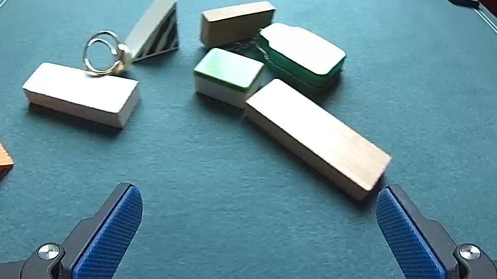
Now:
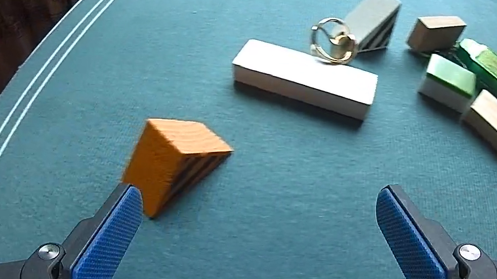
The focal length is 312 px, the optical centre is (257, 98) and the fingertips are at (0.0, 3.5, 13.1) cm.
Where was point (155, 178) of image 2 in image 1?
out of view
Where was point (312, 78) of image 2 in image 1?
[72, 93]
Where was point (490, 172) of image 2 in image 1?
[270, 175]
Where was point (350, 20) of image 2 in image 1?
[138, 28]
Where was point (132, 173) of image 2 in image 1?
out of view
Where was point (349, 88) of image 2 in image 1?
[102, 99]
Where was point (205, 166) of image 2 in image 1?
out of view
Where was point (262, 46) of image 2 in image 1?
[49, 67]
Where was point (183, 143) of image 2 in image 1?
out of view
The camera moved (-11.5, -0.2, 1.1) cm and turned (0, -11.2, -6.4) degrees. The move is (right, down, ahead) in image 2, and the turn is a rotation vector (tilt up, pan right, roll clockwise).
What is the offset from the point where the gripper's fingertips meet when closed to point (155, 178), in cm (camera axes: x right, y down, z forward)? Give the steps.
Match in image 1: out of view, so can't triangulate
Estimated depth ≈ 14.0 cm
Right of the camera ≈ -4.9 cm
Down from the camera ≈ 3.9 cm
Offset = (right, down, depth) - fingertips = (-4.9, 3.9, 14.0) - (0.0, 3.5, 13.1) = (-4.9, 0.4, 0.9) cm
Between the fingers? maybe
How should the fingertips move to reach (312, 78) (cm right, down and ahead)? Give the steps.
Match in image 1: (72, 93)
Lens distortion: too large to triangulate
Estimated depth ≈ 18.9 cm
Right of the camera = (x - centre x) * depth / focal length = (312 - 257) * 18.9 / 312 = 3.3 cm
Down from the camera = (y - centre y) * depth / focal length = (78 - 98) * 18.9 / 312 = -1.2 cm
Offset = (right, down, depth) - fingertips = (3.3, -1.2, 18.9) - (0.0, 3.5, 13.1) = (3.3, -4.7, 5.8) cm
Between the fingers? no
